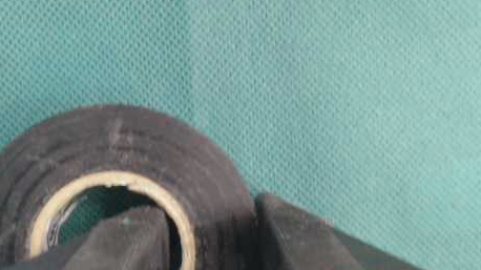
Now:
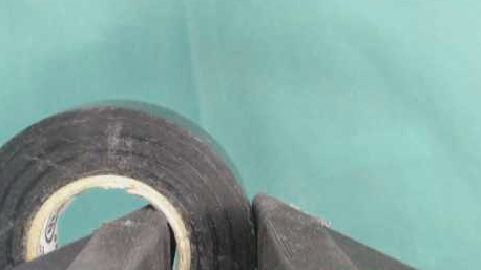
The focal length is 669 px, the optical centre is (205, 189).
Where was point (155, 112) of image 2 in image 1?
moved
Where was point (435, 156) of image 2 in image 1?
out of view
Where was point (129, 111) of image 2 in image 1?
moved
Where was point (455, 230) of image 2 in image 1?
out of view
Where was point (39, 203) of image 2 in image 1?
moved
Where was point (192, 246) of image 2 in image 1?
moved
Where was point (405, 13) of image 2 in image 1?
out of view
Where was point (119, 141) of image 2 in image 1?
moved
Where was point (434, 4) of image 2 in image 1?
out of view
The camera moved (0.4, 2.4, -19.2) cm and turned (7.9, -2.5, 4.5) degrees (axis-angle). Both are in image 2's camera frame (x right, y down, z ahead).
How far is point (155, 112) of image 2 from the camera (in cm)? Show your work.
Match in image 1: it moved, so can't triangulate
Depth by eye ~ 14.9 cm
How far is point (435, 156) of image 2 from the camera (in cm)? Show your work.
Match in image 1: out of view, so can't triangulate
Depth by eye ~ 35.0 cm
